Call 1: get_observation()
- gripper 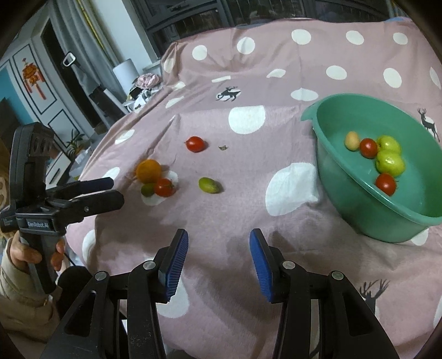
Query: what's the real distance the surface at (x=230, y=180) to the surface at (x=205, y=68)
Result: 566 mm
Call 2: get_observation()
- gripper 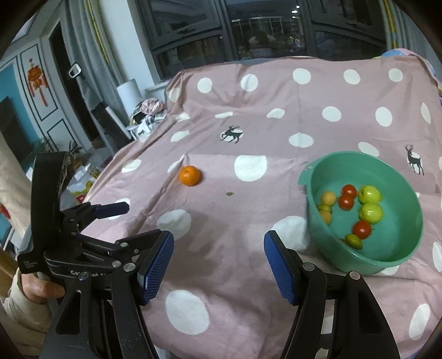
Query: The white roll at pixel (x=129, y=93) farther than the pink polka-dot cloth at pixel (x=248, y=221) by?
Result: 691 mm
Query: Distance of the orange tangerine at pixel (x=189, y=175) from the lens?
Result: 347 mm
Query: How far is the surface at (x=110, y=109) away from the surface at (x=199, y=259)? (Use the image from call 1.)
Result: 1497 mm
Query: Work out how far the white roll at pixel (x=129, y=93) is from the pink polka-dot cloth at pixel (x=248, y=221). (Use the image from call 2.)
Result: 1224 mm
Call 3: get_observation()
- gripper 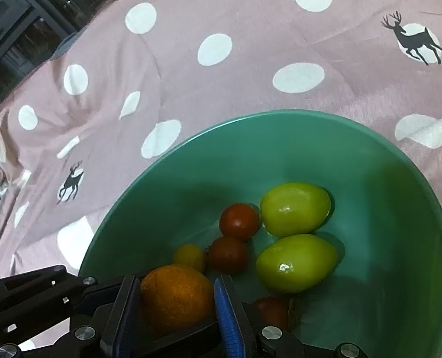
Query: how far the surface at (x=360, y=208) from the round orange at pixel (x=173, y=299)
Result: 124 mm
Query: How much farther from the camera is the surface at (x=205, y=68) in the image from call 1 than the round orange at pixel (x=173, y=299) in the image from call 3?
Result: 437 mm
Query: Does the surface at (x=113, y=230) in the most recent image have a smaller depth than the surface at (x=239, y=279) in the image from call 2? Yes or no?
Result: yes
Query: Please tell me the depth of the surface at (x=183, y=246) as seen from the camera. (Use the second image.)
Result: 264 mm
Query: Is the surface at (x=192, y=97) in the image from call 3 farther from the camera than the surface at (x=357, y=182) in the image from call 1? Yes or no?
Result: yes
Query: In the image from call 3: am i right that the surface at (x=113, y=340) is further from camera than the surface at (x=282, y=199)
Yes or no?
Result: no
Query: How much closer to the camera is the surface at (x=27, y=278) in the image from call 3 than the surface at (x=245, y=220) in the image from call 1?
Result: 59 mm
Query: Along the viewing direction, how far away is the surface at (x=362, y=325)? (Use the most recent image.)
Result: 122 mm
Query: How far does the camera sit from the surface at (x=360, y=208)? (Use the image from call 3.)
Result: 153 mm
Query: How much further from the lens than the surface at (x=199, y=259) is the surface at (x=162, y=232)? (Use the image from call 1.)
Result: 42 mm
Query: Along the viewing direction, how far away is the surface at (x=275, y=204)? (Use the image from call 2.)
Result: 265 mm
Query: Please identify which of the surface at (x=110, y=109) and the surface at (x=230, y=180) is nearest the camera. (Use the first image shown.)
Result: the surface at (x=230, y=180)
